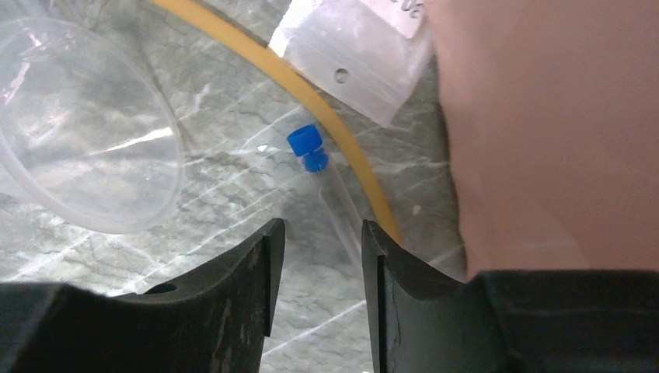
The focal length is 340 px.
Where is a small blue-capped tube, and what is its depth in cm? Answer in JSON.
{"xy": [305, 140], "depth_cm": 13.4}
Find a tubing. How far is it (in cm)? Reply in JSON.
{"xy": [301, 91], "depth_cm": 13.3}
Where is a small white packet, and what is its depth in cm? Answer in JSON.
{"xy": [349, 52], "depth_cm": 13.2}
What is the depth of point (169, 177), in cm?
13.9
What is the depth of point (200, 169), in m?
0.14
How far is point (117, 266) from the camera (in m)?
0.15
